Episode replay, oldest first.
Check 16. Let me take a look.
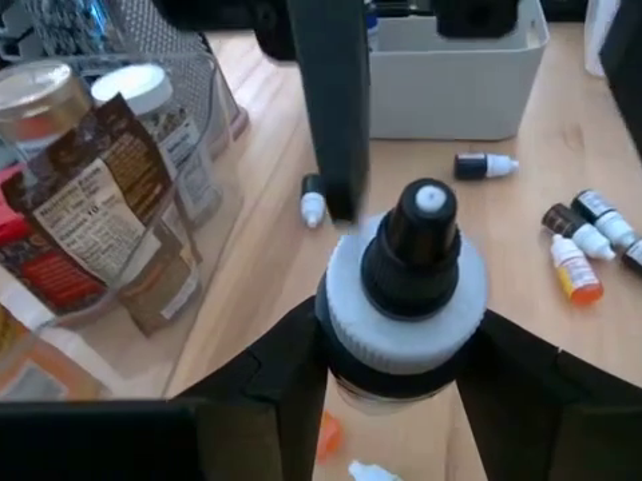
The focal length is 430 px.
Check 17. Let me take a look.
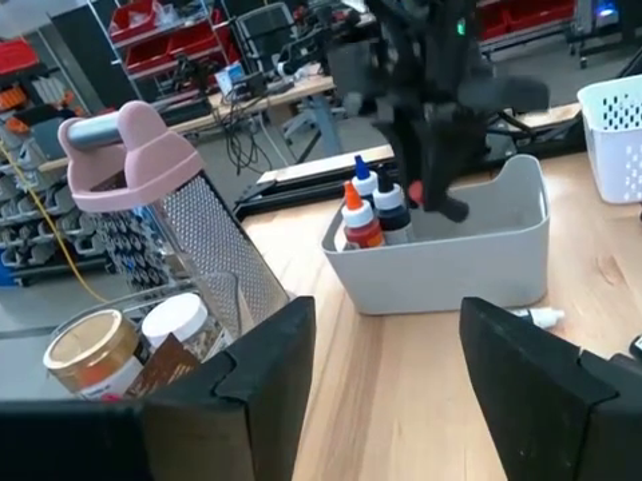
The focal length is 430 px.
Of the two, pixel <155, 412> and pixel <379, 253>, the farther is pixel <379, 253>.
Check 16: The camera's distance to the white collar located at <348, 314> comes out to 3.1 inches.
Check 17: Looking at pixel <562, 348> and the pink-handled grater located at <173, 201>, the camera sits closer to pixel <562, 348>.
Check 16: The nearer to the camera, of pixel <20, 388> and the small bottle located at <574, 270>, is pixel <20, 388>.
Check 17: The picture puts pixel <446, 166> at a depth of 12.9 inches.
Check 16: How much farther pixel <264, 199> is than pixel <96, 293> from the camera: 3.7 inches.
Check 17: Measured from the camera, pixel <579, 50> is 138.7 inches away.
